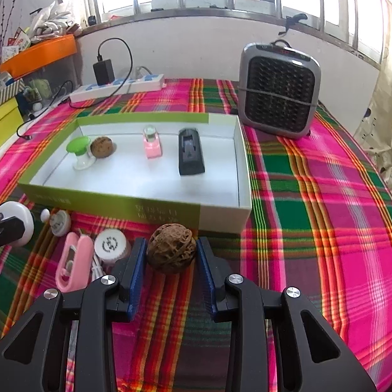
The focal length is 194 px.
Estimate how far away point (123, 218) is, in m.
0.170
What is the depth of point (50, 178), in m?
0.223
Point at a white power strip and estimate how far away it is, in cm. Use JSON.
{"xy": [113, 86], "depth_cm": 40.5}
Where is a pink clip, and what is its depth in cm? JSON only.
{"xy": [152, 142], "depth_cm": 21.5}
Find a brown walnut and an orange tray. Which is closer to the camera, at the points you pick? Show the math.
Brown walnut: pixel (171, 250), depth ≈ 10.3 cm
Orange tray: pixel (40, 55), depth ≈ 34.7 cm
Compare the depths: 10.3 < 34.7
Closer to the camera: brown walnut
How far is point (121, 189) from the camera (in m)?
0.199
